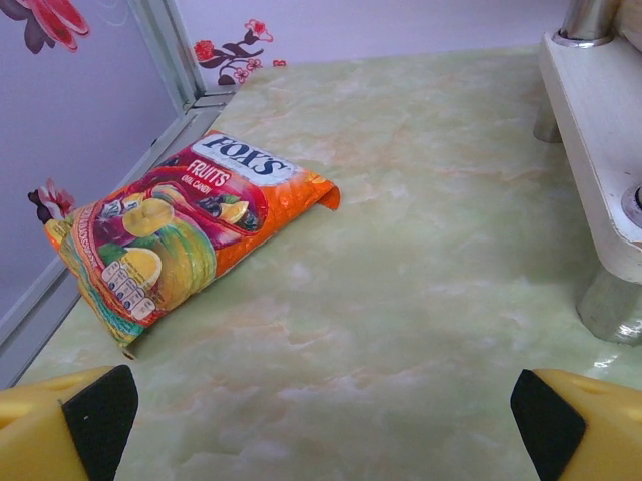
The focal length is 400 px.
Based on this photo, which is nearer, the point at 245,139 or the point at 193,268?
the point at 193,268

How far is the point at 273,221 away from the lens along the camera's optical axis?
0.230 metres

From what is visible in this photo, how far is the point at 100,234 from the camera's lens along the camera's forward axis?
0.753 ft

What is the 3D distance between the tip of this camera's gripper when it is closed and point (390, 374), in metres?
0.087

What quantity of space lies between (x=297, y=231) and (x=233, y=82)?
1.044 ft

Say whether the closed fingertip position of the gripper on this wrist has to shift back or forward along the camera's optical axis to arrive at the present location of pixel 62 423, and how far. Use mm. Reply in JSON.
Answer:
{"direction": "back", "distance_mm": 25}

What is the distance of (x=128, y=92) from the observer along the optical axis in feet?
1.352

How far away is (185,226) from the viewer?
22.0 cm

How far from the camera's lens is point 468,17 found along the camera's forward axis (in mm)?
388

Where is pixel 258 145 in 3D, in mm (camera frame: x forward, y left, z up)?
(332, 53, 80)

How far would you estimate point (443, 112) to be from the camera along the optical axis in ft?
1.059

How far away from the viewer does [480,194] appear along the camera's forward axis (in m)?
0.245

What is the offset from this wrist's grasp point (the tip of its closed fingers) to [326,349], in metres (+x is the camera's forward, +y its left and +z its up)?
(0.090, -0.001, -0.022)

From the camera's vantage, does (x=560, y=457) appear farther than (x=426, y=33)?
No

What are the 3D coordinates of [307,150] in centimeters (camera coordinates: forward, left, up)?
(31.4, 1.1, 7.1)

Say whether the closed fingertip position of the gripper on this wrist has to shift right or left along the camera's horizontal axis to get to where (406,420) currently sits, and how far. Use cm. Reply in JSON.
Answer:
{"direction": "right", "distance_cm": 3.3}

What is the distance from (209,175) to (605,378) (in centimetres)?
22.9

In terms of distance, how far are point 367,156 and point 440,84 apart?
128 mm

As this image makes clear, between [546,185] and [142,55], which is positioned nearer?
[546,185]

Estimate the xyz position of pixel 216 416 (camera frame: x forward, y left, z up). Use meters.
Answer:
(0.170, 0.045, -0.076)

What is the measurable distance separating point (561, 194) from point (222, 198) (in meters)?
0.201

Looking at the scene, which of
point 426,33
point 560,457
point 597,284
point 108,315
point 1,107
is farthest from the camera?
point 426,33

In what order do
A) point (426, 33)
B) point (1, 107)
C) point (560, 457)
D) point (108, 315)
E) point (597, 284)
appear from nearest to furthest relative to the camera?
point (560, 457) → point (597, 284) → point (108, 315) → point (1, 107) → point (426, 33)

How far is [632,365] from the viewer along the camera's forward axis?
158 millimetres

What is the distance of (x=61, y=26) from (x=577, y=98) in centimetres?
39.5

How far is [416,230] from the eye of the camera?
23.1 centimetres
